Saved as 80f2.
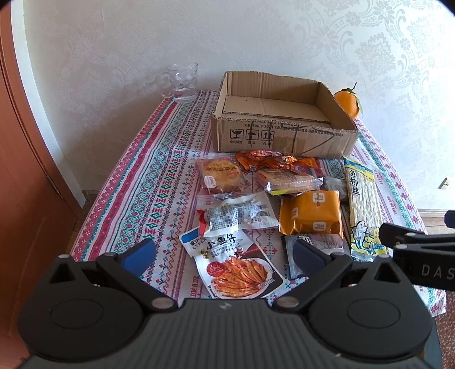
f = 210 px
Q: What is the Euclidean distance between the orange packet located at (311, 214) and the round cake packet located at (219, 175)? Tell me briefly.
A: Just about 13.5 cm.
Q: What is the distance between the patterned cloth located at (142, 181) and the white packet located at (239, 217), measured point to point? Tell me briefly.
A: approx 16.7 cm
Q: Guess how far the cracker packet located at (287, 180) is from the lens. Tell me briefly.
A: Its depth is about 24.0 cm.
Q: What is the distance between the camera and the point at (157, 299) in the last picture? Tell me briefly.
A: It's about 6.2 cm away.
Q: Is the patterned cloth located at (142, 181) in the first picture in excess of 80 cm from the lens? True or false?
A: false
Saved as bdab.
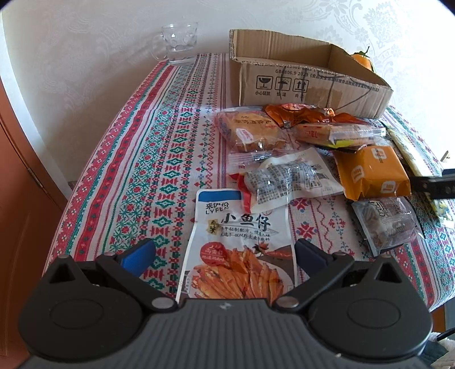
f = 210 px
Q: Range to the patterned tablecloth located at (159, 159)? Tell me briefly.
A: Roughly 21.4 cm.
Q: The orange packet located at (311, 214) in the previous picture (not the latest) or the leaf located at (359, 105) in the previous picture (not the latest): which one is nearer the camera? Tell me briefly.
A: The orange packet is in front.
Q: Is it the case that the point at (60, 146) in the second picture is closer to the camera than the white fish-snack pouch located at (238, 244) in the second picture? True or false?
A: false
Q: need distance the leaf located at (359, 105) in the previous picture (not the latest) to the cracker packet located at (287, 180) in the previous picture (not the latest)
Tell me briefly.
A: Estimated: 40.4 cm.
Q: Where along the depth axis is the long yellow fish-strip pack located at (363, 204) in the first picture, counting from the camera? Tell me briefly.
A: That's 26.2 cm.
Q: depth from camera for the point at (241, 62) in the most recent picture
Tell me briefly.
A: That's 21.6 cm.
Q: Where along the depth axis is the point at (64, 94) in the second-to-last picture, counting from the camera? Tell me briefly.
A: It's about 53.8 cm away.
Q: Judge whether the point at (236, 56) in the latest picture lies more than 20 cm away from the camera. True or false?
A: true
